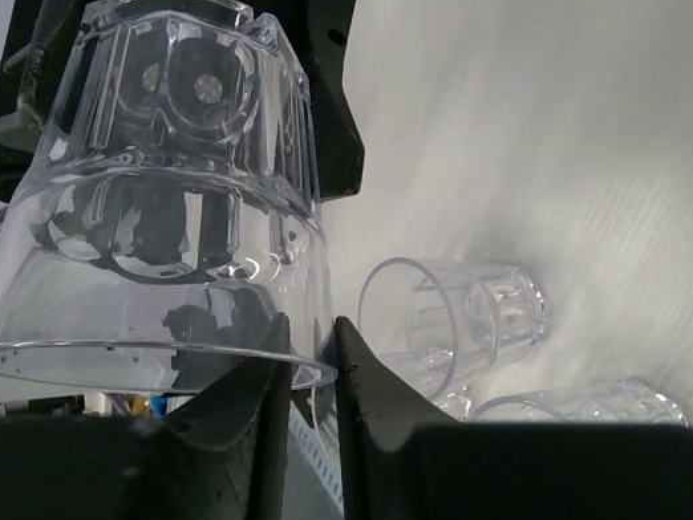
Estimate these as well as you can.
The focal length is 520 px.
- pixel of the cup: (161, 196)
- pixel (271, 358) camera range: 10.7 cm
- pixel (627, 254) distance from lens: 28.0 cm
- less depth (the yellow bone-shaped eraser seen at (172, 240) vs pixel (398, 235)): no yellow bone-shaped eraser visible
